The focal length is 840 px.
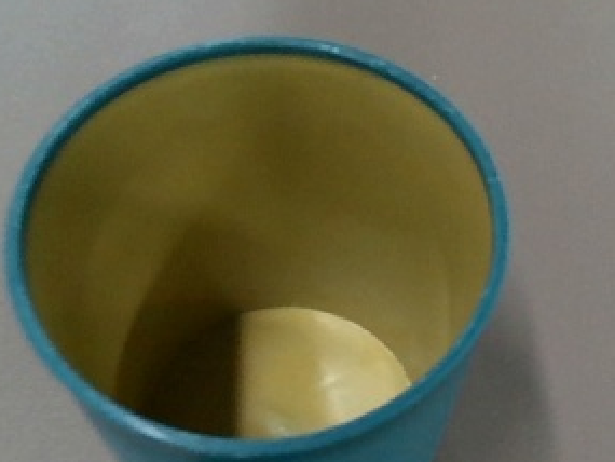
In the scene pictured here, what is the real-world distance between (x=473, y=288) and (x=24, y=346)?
136 millimetres

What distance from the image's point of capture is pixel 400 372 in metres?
0.215

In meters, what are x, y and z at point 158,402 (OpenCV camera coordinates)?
(-0.037, 0.043, 0.211)

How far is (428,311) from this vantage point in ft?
0.621

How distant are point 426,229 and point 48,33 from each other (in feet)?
0.608

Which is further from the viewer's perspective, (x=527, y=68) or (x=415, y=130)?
(x=527, y=68)

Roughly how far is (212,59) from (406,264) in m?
0.064

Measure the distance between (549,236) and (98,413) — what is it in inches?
6.47

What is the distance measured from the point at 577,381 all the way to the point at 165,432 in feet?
0.456

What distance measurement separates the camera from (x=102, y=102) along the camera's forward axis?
149mm

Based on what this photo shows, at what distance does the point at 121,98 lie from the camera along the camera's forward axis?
151 millimetres

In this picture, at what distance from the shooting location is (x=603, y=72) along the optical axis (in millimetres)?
288

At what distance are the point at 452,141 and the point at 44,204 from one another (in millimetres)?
70

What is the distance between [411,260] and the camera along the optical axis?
0.185m

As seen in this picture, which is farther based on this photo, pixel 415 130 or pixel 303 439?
pixel 415 130

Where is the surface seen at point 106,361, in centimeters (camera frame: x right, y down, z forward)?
(-4.2, 2.8, 17.9)

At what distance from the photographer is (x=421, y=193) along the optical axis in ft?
0.545

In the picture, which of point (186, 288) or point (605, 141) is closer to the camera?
point (186, 288)

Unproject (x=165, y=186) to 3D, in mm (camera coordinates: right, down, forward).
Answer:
(-29, -9, 174)

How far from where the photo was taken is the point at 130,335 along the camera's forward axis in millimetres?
190

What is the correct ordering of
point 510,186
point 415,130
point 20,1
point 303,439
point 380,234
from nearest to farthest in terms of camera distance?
point 303,439
point 415,130
point 380,234
point 510,186
point 20,1

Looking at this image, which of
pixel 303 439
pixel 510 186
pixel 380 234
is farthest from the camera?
pixel 510 186

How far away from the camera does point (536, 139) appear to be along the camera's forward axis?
27.0 centimetres
